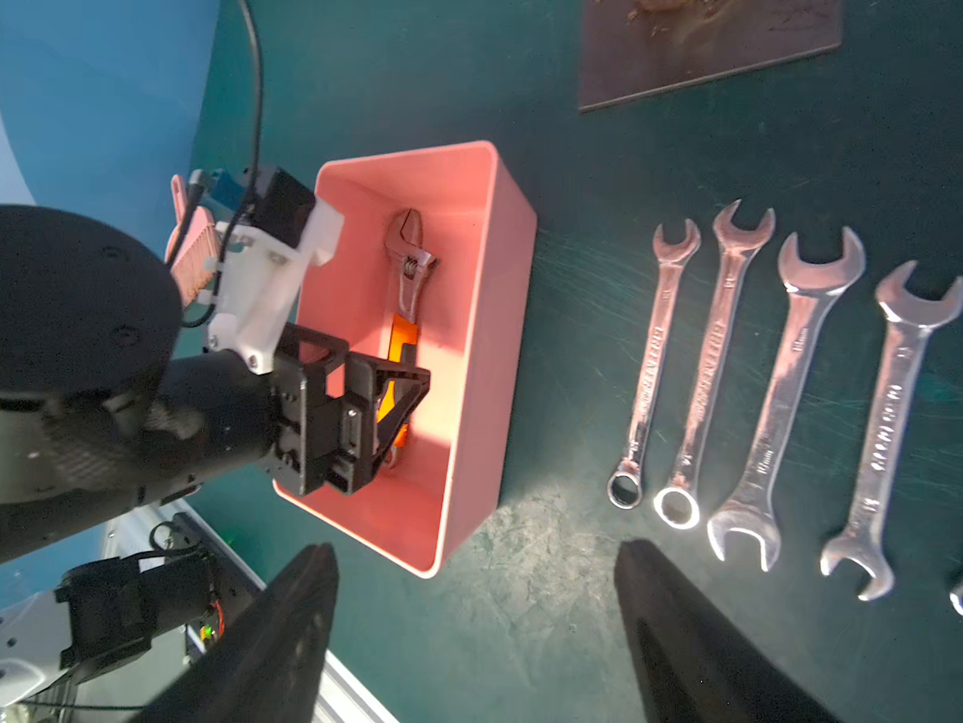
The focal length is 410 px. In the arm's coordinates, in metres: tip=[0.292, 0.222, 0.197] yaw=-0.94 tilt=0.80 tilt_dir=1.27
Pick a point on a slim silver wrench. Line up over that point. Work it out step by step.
Slim silver wrench: pixel (625, 485)
Going straight down, the gripper lands at: (628, 484)
Gap right in the picture ≈ -0.002 m
Gap up in the picture ≈ -0.001 m
Picture right, in the arm's axes = (cos(yaw), sin(yaw)) = (cos(-0.94), sin(-0.94)) = (0.590, -0.808)
Picture up, in the arm's axes = (-sin(yaw), cos(yaw)) = (0.808, 0.590)
Move = gap right * picture right + gap up * picture up = -0.002 * (0.590, -0.808) + (-0.001) * (0.808, 0.590) = (-0.002, 0.001) m
New position = tip + move = (0.292, 0.222) + (-0.002, 0.001) = (0.290, 0.223) m
Distance to move = sqrt((-0.002)^2 + 0.001^2) = 0.002 m
Lined up to begin with (within 0.02 m)? 0.002 < 0.02, so yes
